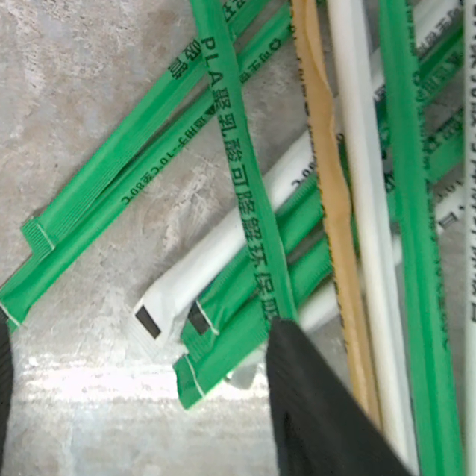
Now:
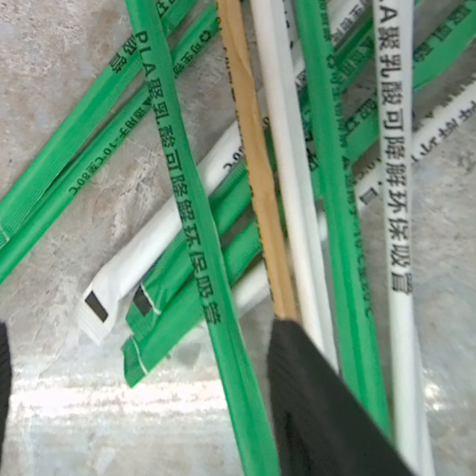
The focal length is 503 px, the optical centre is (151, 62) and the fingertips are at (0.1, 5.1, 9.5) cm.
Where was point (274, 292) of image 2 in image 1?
[345, 318]
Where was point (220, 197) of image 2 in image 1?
[286, 214]
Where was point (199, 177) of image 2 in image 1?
[266, 194]
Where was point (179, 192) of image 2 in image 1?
[246, 209]
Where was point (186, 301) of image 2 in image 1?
[246, 323]
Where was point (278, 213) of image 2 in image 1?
[352, 235]
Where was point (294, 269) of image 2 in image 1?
[367, 295]
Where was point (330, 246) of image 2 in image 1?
[405, 272]
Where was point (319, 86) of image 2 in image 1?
[402, 103]
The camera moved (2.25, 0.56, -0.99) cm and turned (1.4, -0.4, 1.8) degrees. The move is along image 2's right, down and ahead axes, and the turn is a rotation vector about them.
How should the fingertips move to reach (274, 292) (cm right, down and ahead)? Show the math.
Same point in image 1: (345, 318)
Lens distortion: small
With the camera's turn undone = (345, 318) rotated by (-1.4, 0.4, -1.8) degrees = (360, 328)
Disparity in x = 360 - 274 = 86 px
Pixels from centre = 360 - 151 = 209 px
Depth = (focal length * move right - pixels from centre * move ahead) / disparity = (503 * 2.25 - 209 * (-0.99)) / 86 = (1131.75 - (-206.91)) / 86 = 1338.66 / 86 = 15.6 cm
Right of the camera: about 3.9 cm
Down from the camera: about 6.7 cm
From the fingertips = (right, down, depth) - fingertips = (3.9, 6.7, 15.6) - (0.1, 5.1, 9.5) = (3.8, 1.6, 6.1) cm
Would the fingertips close on that exact spot? no
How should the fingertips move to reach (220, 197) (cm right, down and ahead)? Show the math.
Same point in image 1: (286, 214)
Lens distortion: small
With the camera's turn undone = (286, 214) rotated by (-1.4, 0.4, -1.8) degrees = (296, 223)
Disparity in x = 296 - 220 = 76 px
Pixels from centre = 296 - 151 = 145 px
Depth = (focal length * move right - pixels from centre * move ahead) / disparity = (503 * 2.25 - 145 * (-0.99)) / 76 = (1131.75 - (-143.55)) / 76 = 1275.3 / 76 = 16.8 cm
Right of the camera: about 2.3 cm
Down from the camera: about 4.2 cm
From the fingertips = (right, down, depth) - fingertips = (2.3, 4.2, 16.8) - (0.1, 5.1, 9.5) = (2.2, -0.9, 7.3) cm
Would the fingertips close on that exact spot? no
